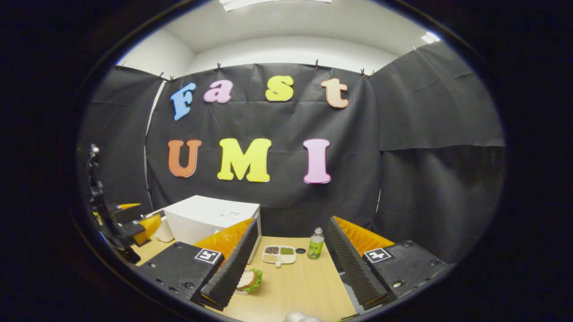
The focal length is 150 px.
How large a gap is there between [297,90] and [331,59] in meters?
0.511

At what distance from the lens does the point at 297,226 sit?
0.874m

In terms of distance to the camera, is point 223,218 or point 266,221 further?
point 266,221

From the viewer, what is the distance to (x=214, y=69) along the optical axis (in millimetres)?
816

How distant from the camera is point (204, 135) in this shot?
0.847 meters

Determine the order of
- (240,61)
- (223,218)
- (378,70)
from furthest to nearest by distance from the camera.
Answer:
1. (240,61)
2. (378,70)
3. (223,218)

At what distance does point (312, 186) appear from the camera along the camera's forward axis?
0.869m

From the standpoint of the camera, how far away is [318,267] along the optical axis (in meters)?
0.470

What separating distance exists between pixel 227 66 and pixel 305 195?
1.320 meters

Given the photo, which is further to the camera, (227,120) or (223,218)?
(227,120)

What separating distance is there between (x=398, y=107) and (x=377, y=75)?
1.229 ft

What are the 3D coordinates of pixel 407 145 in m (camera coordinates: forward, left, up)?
(0.568, -0.645, 0.116)

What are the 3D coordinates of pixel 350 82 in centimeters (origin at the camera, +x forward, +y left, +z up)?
(84.2, -47.3, 70.6)

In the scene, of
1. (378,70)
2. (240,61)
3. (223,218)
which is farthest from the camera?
(240,61)

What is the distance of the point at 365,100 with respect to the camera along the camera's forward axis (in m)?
0.831

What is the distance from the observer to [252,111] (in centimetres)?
89.1

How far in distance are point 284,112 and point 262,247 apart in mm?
940

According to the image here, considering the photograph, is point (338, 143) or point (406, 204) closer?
point (406, 204)

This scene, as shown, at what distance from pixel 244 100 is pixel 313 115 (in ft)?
1.618

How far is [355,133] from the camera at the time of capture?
0.850 meters

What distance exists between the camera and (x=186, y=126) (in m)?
0.811

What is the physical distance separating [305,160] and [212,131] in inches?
26.17

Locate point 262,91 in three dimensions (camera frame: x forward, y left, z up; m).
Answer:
(0.880, 0.175, 0.580)
